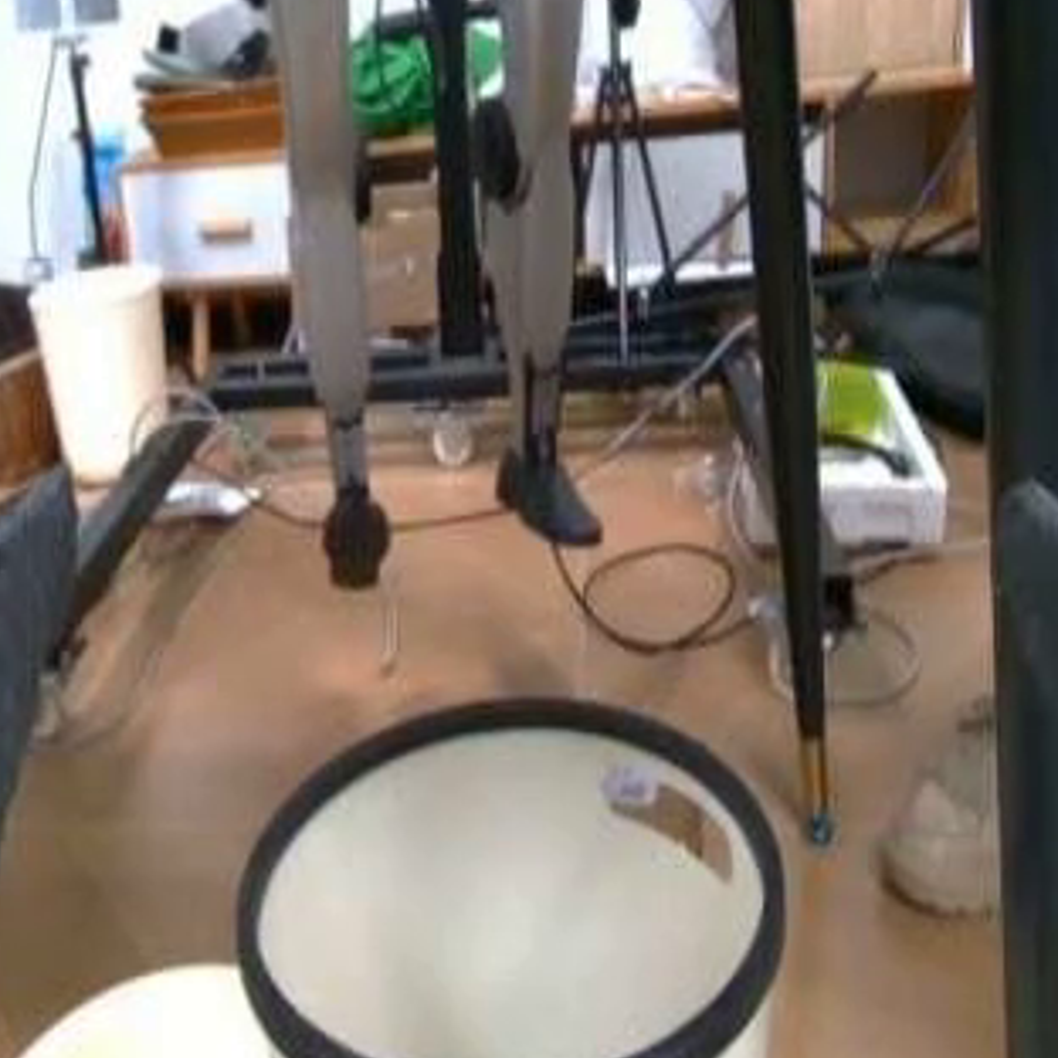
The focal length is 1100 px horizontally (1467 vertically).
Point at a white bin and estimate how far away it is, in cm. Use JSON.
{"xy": [513, 964], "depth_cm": 58.9}
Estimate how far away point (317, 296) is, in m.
1.223
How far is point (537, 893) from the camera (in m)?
0.584
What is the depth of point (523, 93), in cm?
120.3
